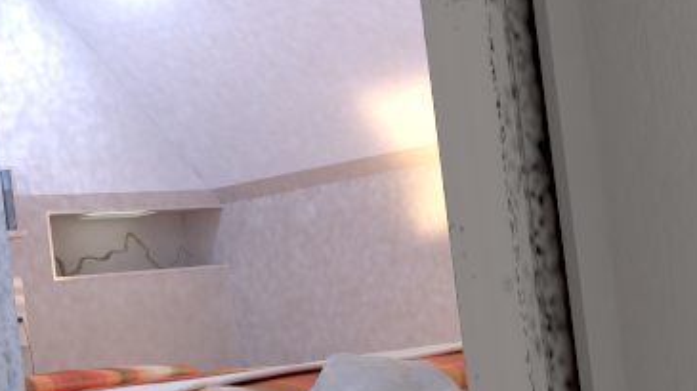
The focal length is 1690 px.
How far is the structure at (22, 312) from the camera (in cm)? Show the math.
Opposite edges: (17, 277), (25, 347)
Actual size ≈ 29.4 cm
Size in the image = √((25 − 17)² + (347 − 277)²) = 70 px
Depth = focal length × actual size / size in the image = 1690 × 29.4 / 70 = 709.8 cm
